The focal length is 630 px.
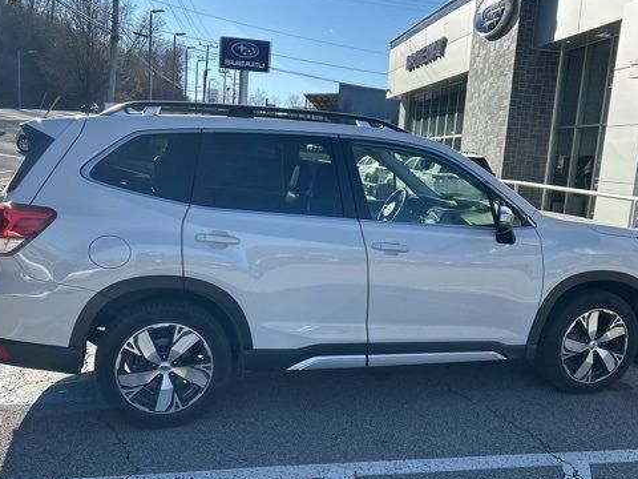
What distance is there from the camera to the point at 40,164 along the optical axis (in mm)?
3570

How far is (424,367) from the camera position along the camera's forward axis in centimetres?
493

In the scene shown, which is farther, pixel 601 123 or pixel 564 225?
pixel 601 123

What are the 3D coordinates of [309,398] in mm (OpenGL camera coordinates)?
(-69, -1096, -4278)

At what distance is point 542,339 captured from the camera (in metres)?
4.36

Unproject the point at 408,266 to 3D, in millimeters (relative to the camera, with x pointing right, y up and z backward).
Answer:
(555, -170, -3863)

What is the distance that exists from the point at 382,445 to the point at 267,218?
1491mm

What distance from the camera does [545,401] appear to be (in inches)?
171

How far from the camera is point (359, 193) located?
3933 mm

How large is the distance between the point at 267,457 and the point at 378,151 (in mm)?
2029

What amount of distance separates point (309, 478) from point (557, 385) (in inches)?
84.0

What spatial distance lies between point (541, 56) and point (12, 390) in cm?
1469

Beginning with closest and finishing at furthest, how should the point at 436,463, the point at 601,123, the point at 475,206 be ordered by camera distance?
the point at 436,463 → the point at 475,206 → the point at 601,123

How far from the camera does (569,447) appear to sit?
12.1 feet

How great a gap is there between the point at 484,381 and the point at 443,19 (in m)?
19.3

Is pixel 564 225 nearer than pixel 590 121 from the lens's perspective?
Yes

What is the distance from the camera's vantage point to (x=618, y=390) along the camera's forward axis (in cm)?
460

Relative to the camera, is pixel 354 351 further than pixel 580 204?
No

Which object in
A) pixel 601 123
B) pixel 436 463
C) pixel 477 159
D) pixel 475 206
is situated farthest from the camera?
pixel 601 123

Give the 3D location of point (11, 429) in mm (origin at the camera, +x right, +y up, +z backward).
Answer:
(-1812, -1116, -3655)

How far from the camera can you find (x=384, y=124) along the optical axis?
14.2 ft

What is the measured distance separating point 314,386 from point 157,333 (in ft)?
4.44

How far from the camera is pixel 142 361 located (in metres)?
3.63
